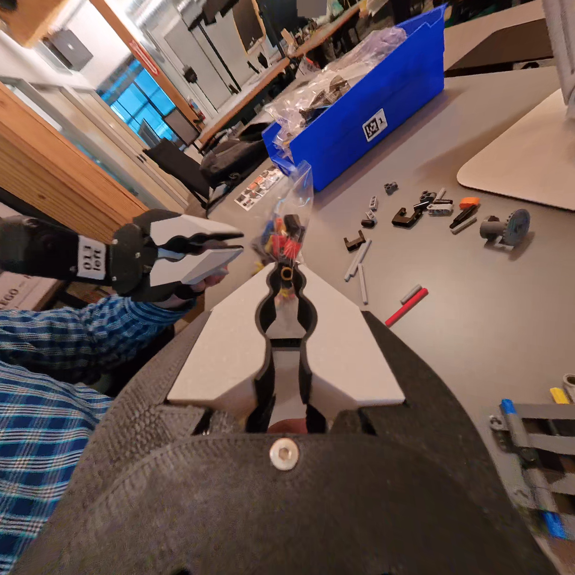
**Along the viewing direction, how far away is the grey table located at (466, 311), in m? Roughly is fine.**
0.19 meters

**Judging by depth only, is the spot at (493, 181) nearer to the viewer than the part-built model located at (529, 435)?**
nope

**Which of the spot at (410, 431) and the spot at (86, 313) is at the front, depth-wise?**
the spot at (410, 431)

